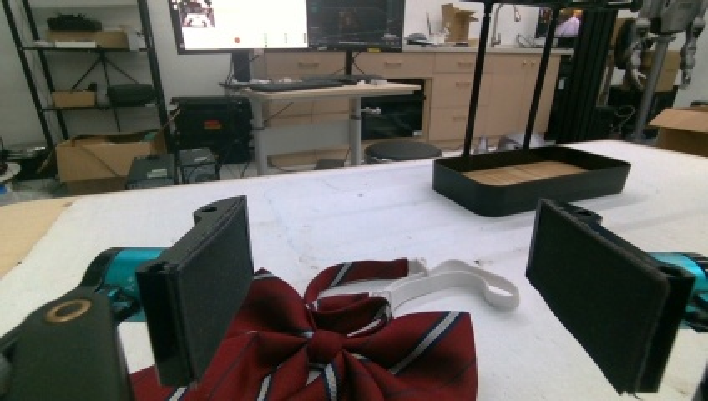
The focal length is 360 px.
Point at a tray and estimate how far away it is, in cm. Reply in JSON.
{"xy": [535, 189], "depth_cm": 33.1}
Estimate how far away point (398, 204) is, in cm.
35.3
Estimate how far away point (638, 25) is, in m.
2.81
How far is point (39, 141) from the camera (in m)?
2.42
